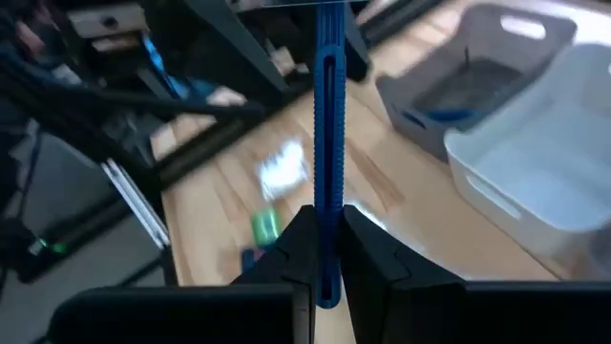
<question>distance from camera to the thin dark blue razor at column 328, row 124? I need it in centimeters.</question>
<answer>It's 9.7 cm away.</answer>
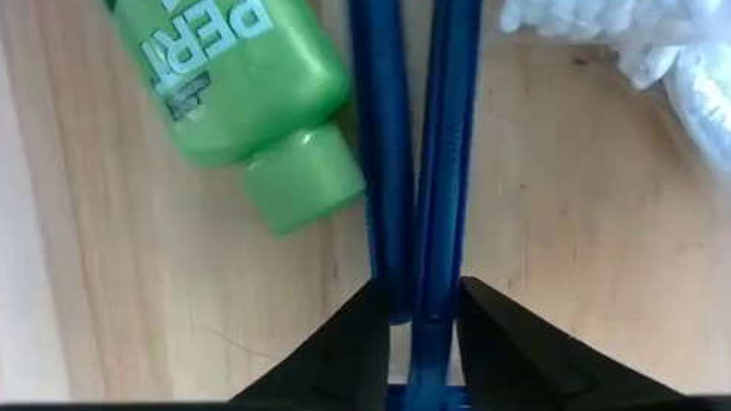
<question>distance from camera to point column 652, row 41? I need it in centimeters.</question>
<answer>It's 8.6 cm away.</answer>
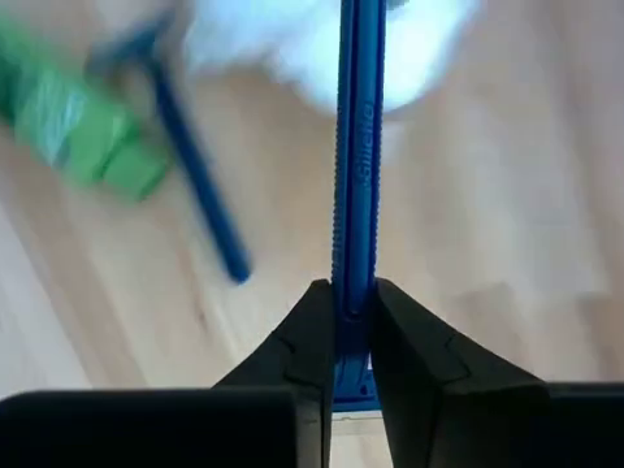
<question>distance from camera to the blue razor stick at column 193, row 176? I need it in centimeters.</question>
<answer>It's 18.9 cm away.</answer>
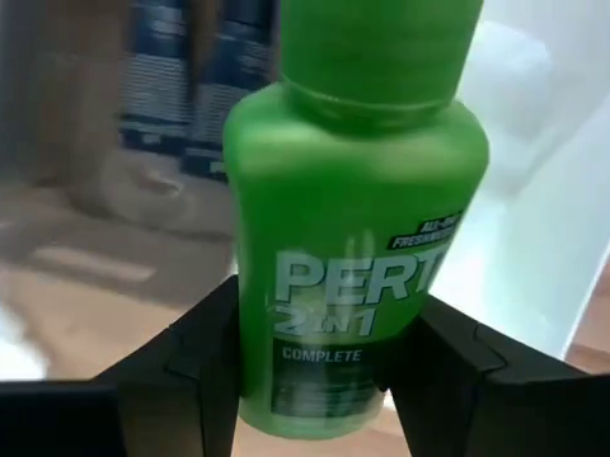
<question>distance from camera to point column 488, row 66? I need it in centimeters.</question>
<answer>It's 22.9 cm away.</answer>
